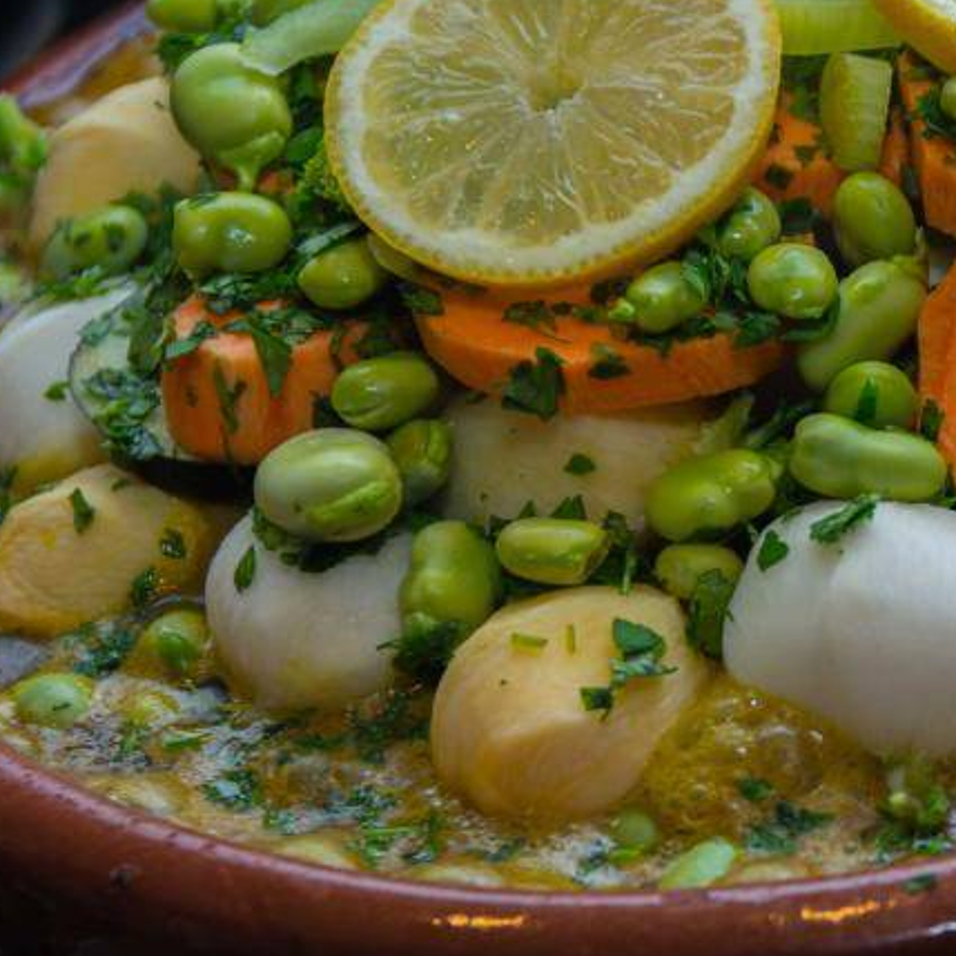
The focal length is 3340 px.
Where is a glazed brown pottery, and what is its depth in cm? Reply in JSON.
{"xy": [814, 945], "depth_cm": 42.2}
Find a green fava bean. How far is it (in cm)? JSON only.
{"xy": [863, 460], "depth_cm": 47.4}
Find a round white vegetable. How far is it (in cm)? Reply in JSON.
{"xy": [905, 631], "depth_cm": 46.1}
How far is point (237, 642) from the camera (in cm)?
48.9
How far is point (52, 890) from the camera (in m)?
0.446
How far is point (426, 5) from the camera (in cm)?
51.5
